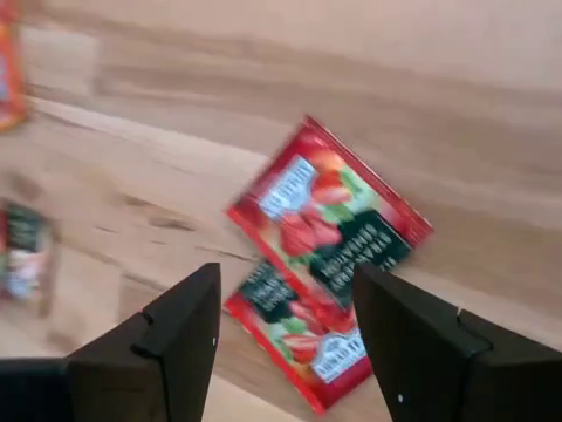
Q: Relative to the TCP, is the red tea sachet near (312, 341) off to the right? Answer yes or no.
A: Yes.
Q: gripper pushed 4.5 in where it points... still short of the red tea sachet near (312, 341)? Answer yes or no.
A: No.
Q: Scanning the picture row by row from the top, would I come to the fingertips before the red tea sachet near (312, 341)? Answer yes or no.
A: Yes.
